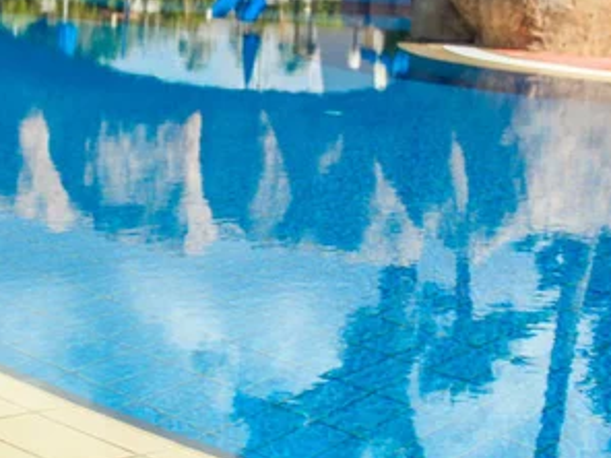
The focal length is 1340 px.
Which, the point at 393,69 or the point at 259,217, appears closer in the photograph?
the point at 259,217

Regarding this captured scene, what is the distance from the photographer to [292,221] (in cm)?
845

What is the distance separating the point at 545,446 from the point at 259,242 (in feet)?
10.4

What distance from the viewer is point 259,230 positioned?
26.9 ft

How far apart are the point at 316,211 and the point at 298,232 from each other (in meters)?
0.65

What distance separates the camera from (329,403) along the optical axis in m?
5.34

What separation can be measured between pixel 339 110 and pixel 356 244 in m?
5.66

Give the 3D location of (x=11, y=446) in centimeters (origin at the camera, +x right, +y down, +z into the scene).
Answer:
(-91, 67, 409)

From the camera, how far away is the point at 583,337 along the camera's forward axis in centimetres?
639

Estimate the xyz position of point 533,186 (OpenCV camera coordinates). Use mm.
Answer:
(1666, -309, 9929)

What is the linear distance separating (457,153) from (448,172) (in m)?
0.84

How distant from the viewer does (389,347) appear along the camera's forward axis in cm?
607

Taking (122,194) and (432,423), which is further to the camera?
(122,194)

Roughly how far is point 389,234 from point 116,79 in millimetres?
7533

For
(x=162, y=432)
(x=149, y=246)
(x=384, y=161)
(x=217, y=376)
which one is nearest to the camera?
(x=162, y=432)

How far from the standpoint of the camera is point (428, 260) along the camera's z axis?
7692 millimetres

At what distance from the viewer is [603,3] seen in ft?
59.5

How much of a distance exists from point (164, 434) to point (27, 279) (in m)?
2.39

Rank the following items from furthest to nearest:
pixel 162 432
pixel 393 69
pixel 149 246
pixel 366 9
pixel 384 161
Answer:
pixel 366 9, pixel 393 69, pixel 384 161, pixel 149 246, pixel 162 432

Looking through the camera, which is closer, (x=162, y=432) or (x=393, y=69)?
(x=162, y=432)

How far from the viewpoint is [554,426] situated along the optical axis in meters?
5.24

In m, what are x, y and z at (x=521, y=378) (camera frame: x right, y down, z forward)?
(0.91, 0.64, 5.76)

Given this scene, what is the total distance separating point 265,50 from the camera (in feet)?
63.1
